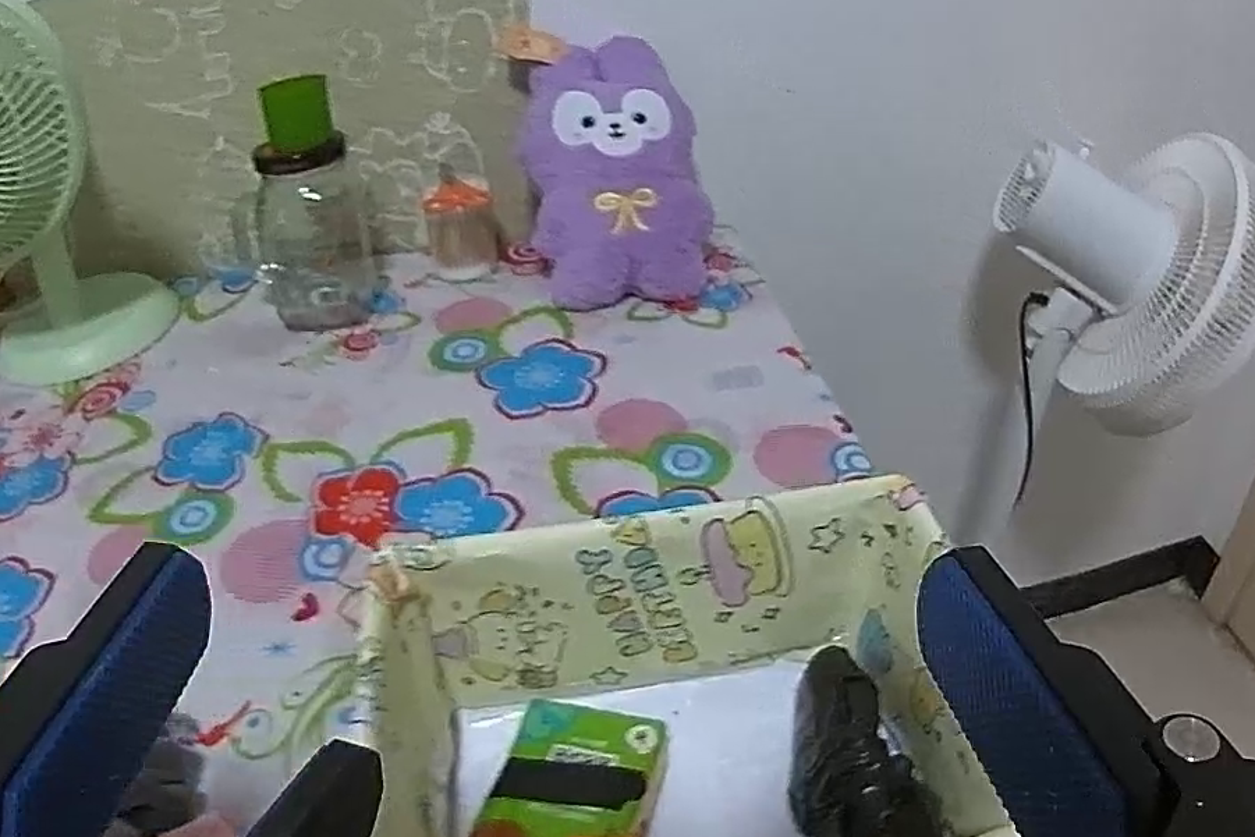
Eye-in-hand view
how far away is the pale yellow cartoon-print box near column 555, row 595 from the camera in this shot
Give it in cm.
Roughly 29.1cm
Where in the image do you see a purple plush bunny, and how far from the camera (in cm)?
column 617, row 177, 62.9cm
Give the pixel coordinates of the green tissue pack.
column 568, row 797
